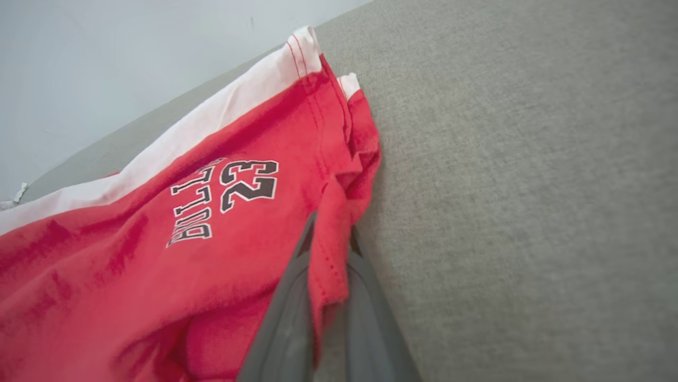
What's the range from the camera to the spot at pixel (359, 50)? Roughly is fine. 195 mm.
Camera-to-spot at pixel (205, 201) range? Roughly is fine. 138 mm.
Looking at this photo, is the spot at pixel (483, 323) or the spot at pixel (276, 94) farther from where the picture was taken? The spot at pixel (276, 94).
